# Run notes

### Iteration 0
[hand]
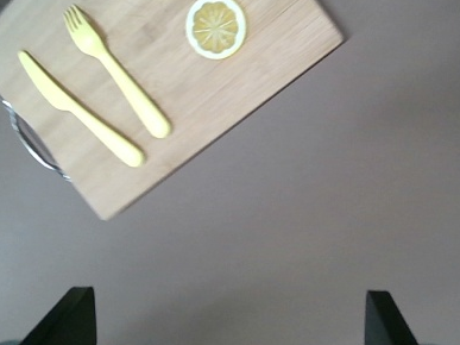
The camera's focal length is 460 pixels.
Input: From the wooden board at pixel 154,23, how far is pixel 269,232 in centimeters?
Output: 24.4 cm
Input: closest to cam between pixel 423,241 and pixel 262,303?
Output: pixel 423,241
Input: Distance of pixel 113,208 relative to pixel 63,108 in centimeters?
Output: 12.1 cm

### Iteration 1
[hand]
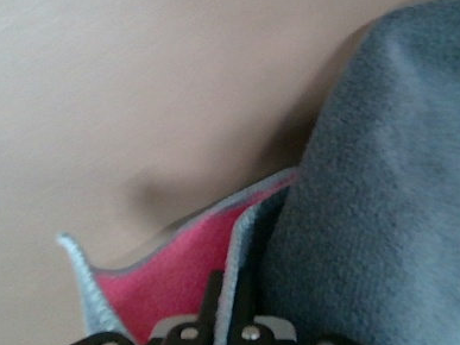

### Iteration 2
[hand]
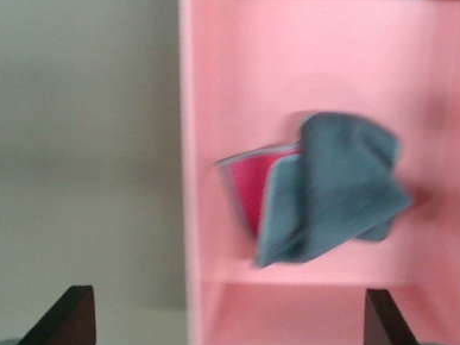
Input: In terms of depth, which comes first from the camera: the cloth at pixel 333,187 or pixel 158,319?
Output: the cloth at pixel 333,187
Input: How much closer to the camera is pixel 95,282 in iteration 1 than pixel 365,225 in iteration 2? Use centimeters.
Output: 24.3 cm
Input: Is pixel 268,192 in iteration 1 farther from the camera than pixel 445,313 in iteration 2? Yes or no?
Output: no
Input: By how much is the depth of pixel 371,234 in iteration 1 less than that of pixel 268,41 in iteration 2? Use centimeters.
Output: 26.5 cm
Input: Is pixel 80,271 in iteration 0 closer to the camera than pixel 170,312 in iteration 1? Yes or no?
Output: no
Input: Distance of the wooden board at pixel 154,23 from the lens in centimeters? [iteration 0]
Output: 44.3 cm
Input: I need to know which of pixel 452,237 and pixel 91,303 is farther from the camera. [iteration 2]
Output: pixel 452,237
